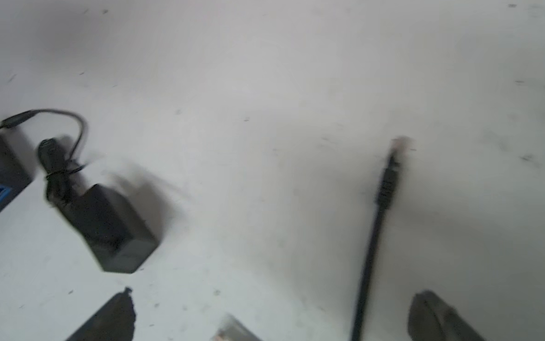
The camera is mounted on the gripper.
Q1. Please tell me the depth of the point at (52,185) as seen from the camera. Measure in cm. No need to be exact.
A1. Around 24 cm.

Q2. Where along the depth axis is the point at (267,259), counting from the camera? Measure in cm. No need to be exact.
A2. Its depth is about 21 cm.

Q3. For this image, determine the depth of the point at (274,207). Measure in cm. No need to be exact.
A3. 22 cm, roughly.

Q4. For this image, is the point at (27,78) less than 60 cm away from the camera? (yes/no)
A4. Yes

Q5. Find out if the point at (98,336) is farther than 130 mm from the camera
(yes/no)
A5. No

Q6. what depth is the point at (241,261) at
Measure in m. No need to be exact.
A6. I'd say 0.21 m.

